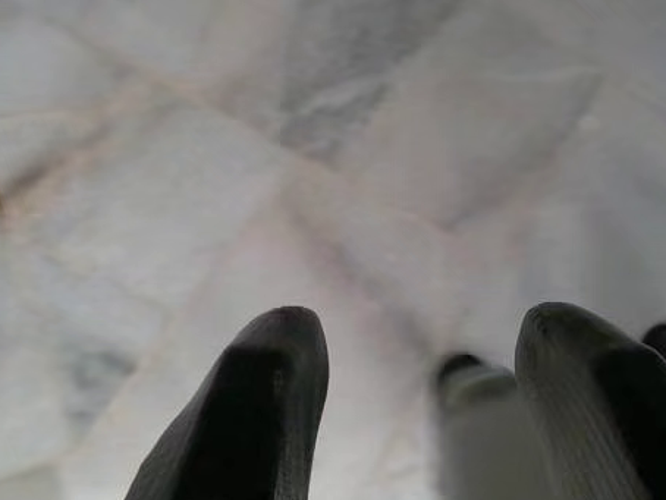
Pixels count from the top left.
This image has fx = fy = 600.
Question: Can you tell how far the spot at (x=434, y=228) is from the camera? Answer in a sentence.
Answer: The z-distance from the camera to the spot at (x=434, y=228) is 655 millimeters.

Question: distance camera the spot at (x=5, y=317)
Answer in a sentence.
Answer: The spot at (x=5, y=317) sits 723 millimeters from the camera.

Question: Please give distance of the spot at (x=2, y=364) from the spot at (x=386, y=25). Answer in a sentence.
Answer: The actual distance between the spot at (x=2, y=364) and the spot at (x=386, y=25) is close to 584 millimeters.

Question: Please tell me the depth of the spot at (x=376, y=337) as seen from the camera. Answer in a sentence.
Answer: In camera coordinates, the spot at (x=376, y=337) has a depth of 651 millimeters.

Question: How far is the spot at (x=2, y=364) from me, looking through this camera? Answer in a sentence.
Answer: The range from the camera to the spot at (x=2, y=364) is 716 millimeters.

Question: is the spot at (x=269, y=383) nearer to camera compared to the spot at (x=386, y=25)
True or false?
Answer: true

